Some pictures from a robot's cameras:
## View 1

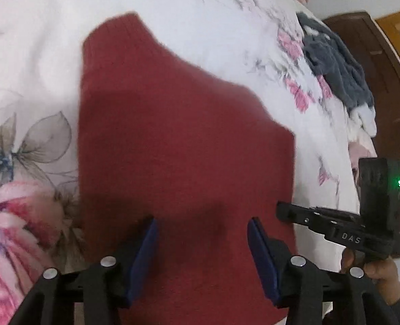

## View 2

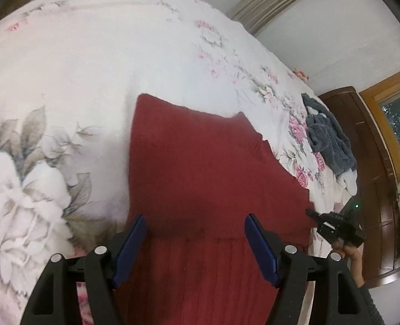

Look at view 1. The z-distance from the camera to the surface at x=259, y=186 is 18.7 cm.
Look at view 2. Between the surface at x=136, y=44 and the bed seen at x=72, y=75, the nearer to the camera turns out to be the bed seen at x=72, y=75.
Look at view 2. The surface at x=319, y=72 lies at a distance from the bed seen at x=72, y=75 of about 224.0 cm.
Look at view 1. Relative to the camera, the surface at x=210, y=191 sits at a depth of 14.7 cm.
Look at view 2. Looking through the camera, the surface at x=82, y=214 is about 11.6 cm away.
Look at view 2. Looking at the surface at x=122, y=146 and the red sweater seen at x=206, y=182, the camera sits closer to the surface at x=122, y=146.
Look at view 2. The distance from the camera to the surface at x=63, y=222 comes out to 10.1 cm.
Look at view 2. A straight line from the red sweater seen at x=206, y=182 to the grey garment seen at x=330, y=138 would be 85.7 cm long.
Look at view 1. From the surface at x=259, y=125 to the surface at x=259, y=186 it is 6.4 cm.
